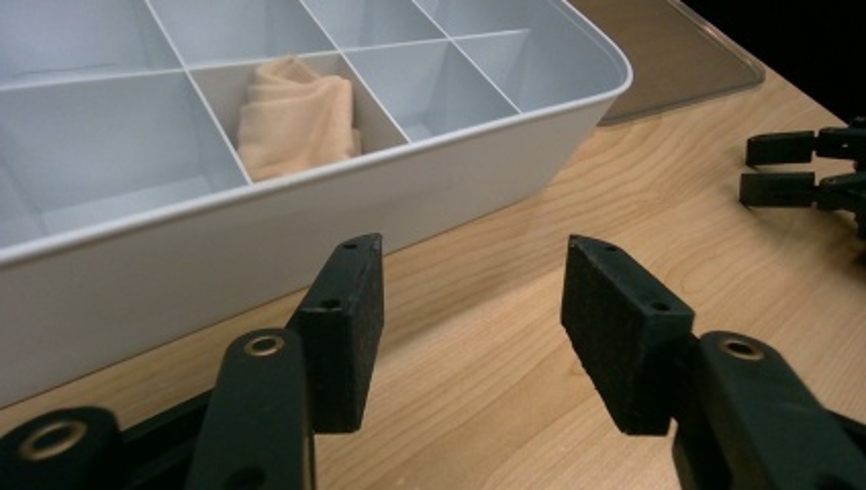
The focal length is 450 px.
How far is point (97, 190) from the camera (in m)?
0.175
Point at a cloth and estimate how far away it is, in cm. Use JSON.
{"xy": [297, 115], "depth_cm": 17.1}
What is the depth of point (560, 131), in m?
0.192
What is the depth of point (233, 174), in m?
0.148
